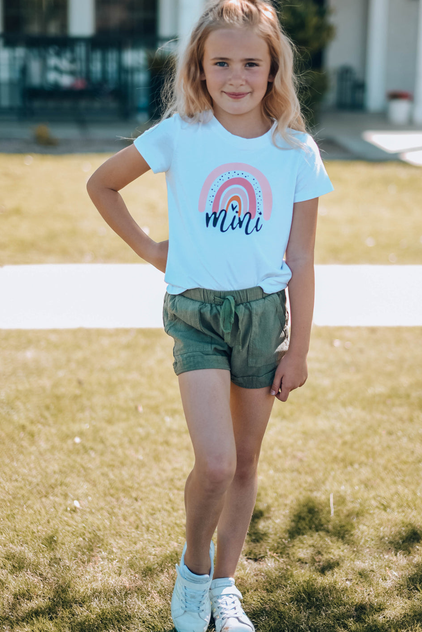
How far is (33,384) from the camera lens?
13.3 feet

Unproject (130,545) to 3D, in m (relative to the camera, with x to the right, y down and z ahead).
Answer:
(-0.31, 0.87, 2.76)

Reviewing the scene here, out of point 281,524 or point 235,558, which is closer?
point 235,558

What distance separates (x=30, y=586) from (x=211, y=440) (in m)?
0.98

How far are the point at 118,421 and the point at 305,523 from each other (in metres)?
1.18

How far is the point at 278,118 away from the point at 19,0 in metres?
13.9

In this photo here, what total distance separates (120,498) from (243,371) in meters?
1.17

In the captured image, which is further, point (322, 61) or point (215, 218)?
point (322, 61)

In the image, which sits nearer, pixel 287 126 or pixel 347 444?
pixel 287 126

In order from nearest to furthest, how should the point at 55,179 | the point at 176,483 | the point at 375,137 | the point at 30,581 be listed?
the point at 30,581
the point at 176,483
the point at 55,179
the point at 375,137

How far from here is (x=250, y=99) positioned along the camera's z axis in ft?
6.96

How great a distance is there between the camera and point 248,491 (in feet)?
7.72

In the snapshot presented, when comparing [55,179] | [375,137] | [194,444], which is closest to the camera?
[194,444]

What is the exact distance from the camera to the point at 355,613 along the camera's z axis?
7.95ft

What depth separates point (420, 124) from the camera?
1348 cm

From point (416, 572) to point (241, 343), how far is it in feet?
3.85

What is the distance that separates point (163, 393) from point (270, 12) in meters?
2.34

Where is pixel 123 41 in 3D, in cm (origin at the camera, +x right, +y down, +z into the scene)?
(-146, -459, 1209)

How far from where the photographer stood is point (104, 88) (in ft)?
40.8

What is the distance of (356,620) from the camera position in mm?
2395

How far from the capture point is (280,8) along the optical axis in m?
10.9

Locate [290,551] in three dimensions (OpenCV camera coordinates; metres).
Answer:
(0.30, 0.89, 2.76)

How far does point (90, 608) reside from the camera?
2.42 meters
